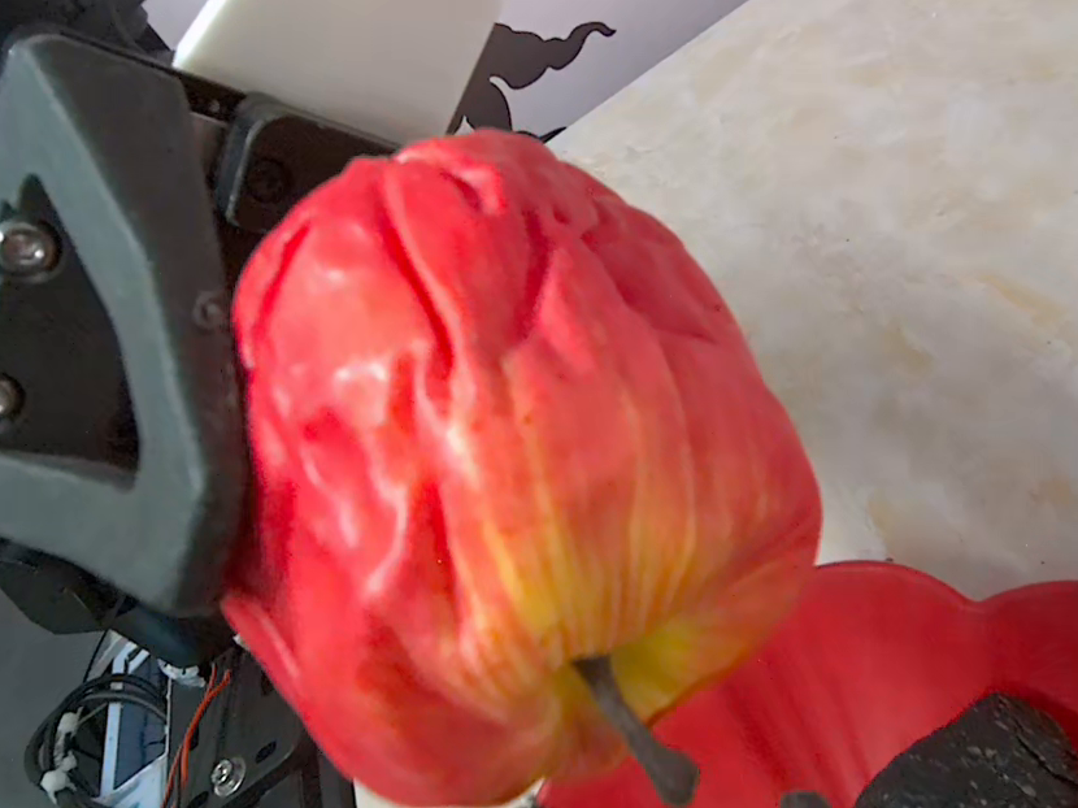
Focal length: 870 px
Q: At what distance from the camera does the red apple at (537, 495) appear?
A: Roughly 7.3 cm.
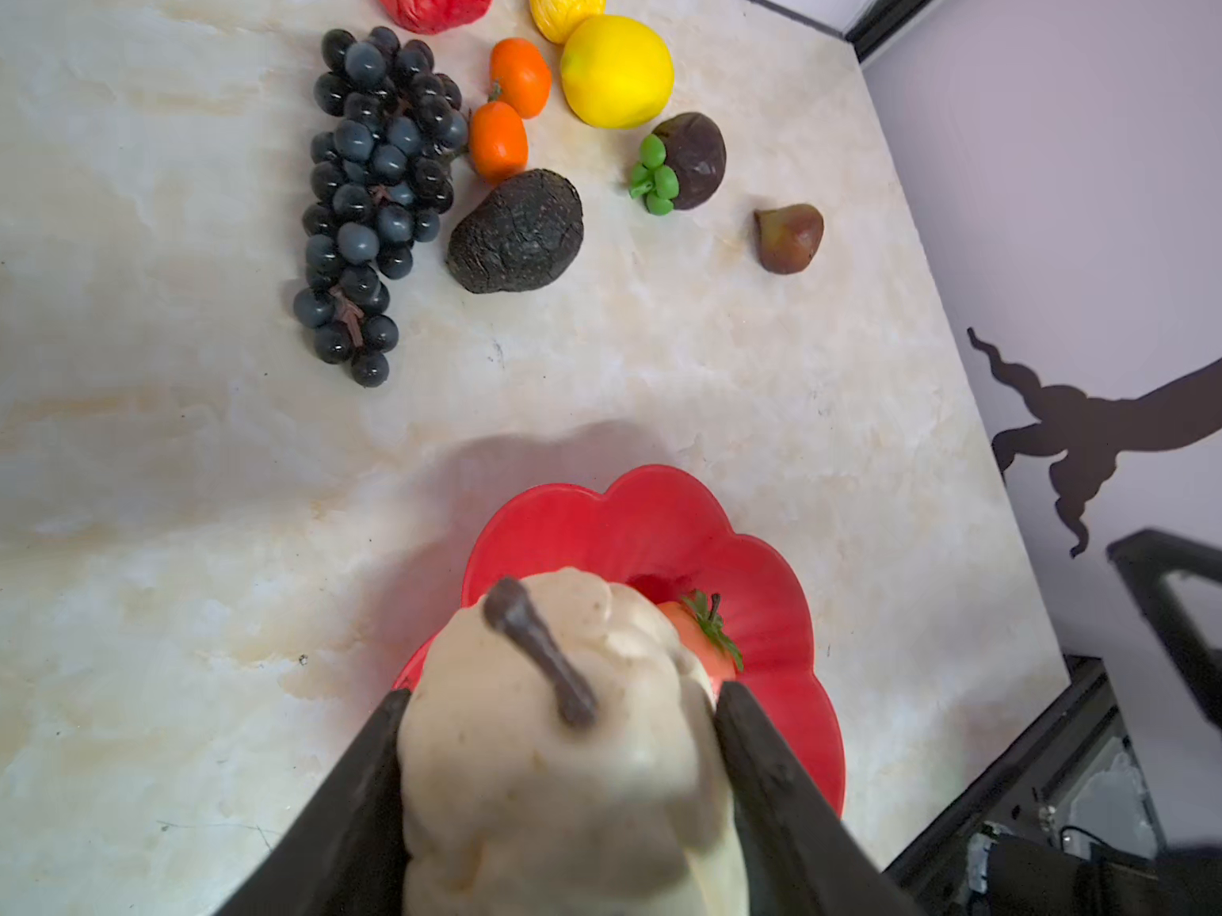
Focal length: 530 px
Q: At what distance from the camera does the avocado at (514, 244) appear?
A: Roughly 27.9 cm.
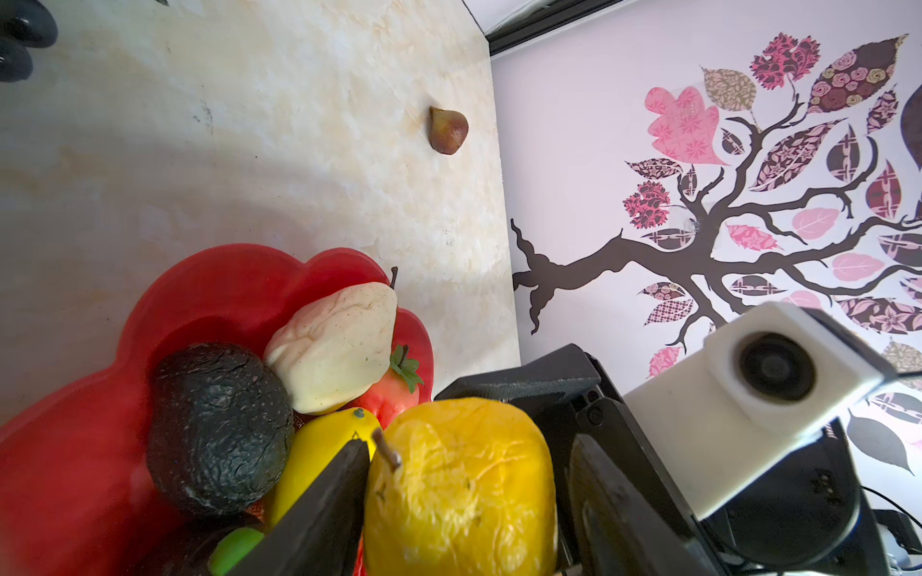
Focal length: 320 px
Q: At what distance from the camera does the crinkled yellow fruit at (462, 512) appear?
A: Roughly 7.3 cm.
